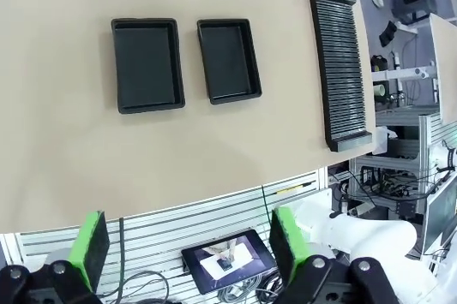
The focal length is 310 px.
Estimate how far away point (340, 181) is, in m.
2.029
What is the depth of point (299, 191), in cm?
97.4
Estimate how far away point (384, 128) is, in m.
1.905
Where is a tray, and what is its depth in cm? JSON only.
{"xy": [231, 72], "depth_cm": 71.2}
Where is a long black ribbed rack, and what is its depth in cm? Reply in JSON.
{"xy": [330, 3], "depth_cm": 81.5}
